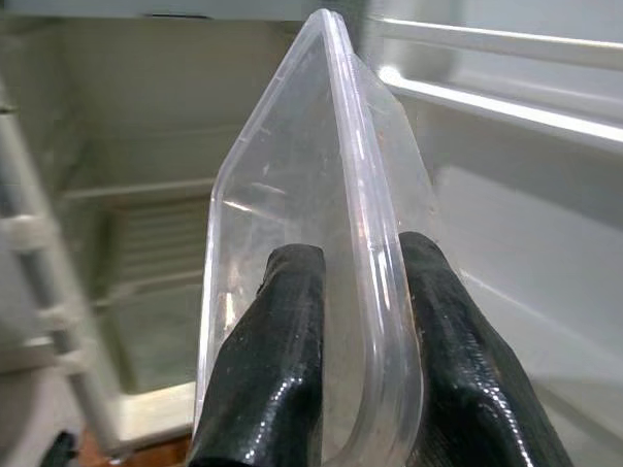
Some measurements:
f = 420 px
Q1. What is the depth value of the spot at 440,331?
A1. Around 0.062 m.

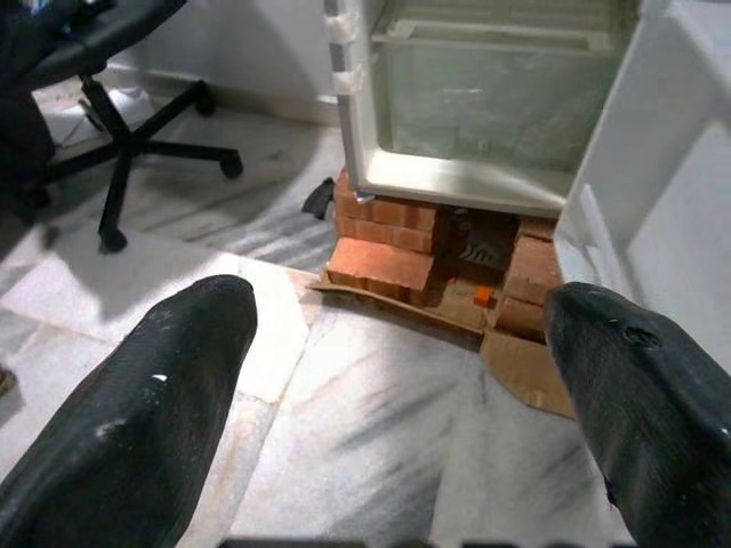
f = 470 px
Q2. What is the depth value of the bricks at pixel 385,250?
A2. Around 0.938 m.

